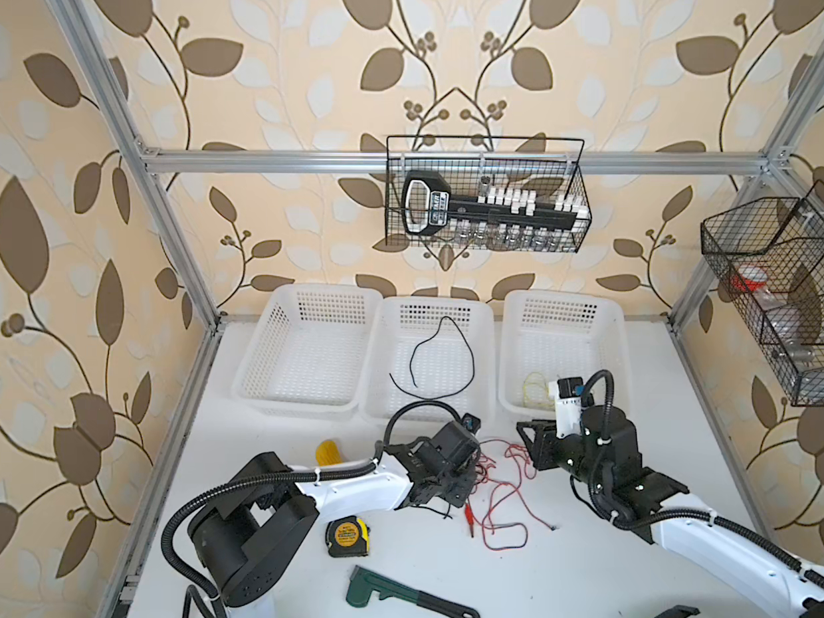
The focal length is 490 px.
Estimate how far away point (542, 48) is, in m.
0.799
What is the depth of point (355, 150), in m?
0.922
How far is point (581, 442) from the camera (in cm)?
65.8
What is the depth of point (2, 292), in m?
0.655
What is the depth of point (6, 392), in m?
0.652
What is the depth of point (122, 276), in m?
0.907
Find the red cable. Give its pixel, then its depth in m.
(516, 486), 0.938 m
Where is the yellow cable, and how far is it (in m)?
(523, 383), 1.080 m
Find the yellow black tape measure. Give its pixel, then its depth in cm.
(346, 535), 85.4 cm
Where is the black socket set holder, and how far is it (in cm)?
(429, 209), 86.1 cm
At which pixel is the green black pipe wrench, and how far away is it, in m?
(362, 583), 0.819 m
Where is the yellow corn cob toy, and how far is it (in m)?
(327, 452), 0.947 m
